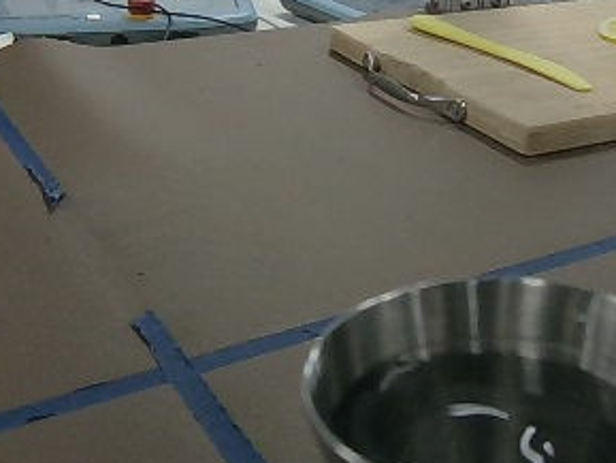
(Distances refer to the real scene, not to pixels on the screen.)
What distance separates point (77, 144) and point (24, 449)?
0.26 m

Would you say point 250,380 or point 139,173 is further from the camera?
point 139,173

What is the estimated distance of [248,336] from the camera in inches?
14.51

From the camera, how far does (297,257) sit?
0.42m

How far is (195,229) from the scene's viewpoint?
0.45m

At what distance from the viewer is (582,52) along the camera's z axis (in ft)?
2.12

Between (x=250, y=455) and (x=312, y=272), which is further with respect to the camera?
(x=312, y=272)

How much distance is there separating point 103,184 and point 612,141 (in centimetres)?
27.8

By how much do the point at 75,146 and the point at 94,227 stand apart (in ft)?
0.34

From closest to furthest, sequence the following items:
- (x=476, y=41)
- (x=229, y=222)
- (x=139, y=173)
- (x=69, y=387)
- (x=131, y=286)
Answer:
(x=69, y=387) < (x=131, y=286) < (x=229, y=222) < (x=139, y=173) < (x=476, y=41)

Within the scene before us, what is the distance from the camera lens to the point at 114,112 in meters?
0.59

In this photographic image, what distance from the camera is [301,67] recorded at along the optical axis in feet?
2.22

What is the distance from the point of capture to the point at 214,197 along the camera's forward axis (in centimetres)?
48.1

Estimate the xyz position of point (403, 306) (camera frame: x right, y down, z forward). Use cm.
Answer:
(2.1, 1.7, 22.0)

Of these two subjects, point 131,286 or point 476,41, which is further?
point 476,41

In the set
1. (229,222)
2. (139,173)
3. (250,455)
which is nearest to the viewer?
(250,455)

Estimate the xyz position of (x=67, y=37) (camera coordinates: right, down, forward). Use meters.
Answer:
(-0.248, -0.202, 1.052)

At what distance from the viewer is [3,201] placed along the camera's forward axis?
47.7cm

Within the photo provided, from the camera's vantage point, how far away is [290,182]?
0.50m

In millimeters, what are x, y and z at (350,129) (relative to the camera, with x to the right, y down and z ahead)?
(24, -59, 567)

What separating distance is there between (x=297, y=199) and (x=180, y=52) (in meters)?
0.27

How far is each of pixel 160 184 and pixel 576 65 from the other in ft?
0.94

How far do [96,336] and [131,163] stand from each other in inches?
6.58
